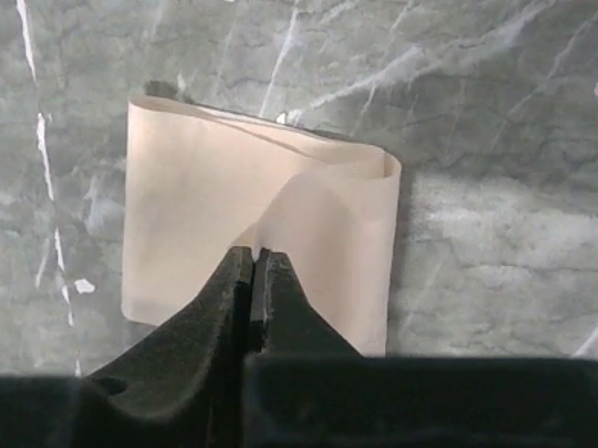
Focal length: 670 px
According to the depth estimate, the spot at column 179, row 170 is 20 cm from the camera.
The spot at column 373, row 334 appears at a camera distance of 19 cm.
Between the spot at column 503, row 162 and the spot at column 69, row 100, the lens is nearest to the spot at column 503, row 162.
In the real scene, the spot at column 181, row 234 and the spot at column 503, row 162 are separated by 10 cm, point to point.
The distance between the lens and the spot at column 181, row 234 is 21 cm.
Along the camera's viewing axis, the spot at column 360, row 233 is 17 cm out.
